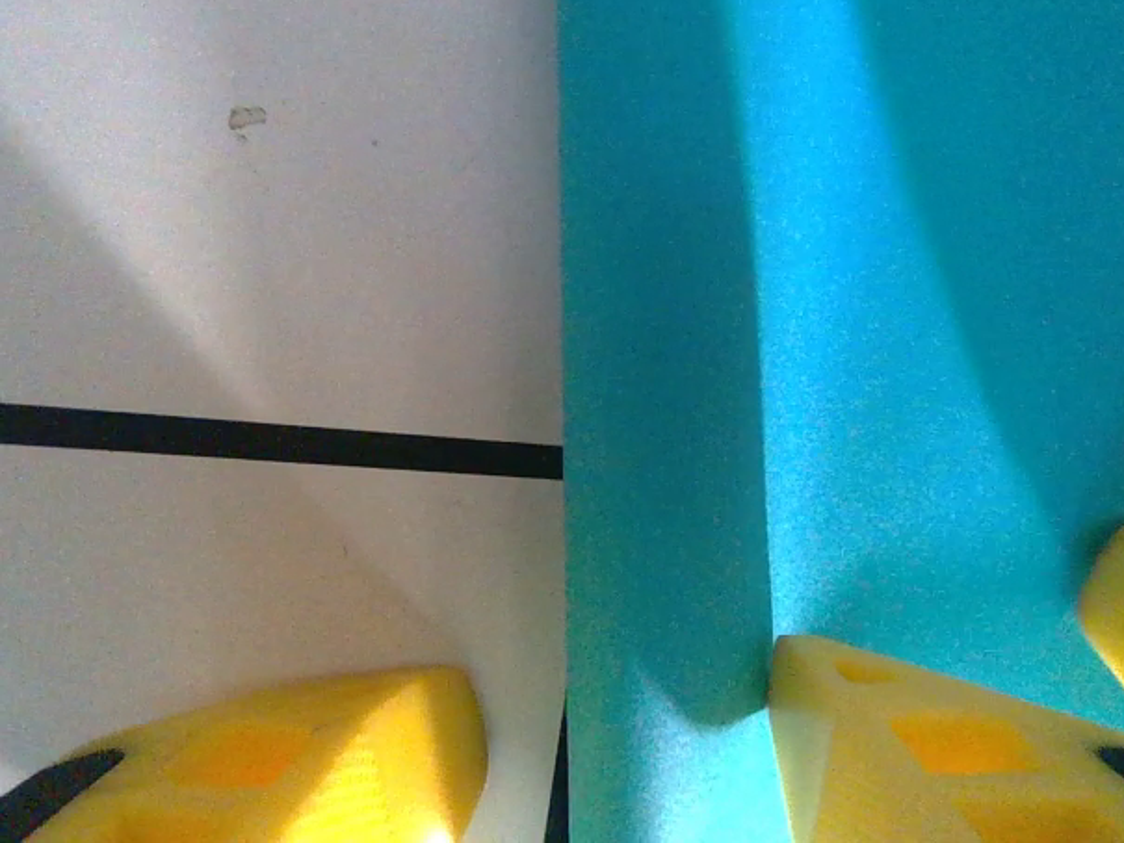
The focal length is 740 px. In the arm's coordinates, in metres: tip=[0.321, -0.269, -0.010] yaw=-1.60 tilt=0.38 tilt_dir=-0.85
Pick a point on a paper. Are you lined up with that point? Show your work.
Paper: pixel (855, 324)
Spot straight below the gripper: (602, 669)
Gap right in the image ~ 0.025 m
Gap up in the image ~ 0.045 m
Image right, in the arm's axes = (cos(yaw), sin(yaw)) = (cos(-1.60), sin(-1.60)) = (-0.029, -1.000)
Image up, in the arm's axes = (-sin(yaw), cos(yaw)) = (1.000, -0.029)
Move = gap right * image right + gap up * image up = 0.025 * (-0.029, -1.000) + 0.045 * (1.000, -0.029) = (0.044, -0.026) m
Target = tip + move = (0.321, -0.269) + (0.044, -0.026) = (0.365, -0.295) m
Distance to move = sqrt(0.044**2 + (-0.026)**2) = 0.051 m
Lined up (within 0.02 m)? 0.051 >= 0.02, so no
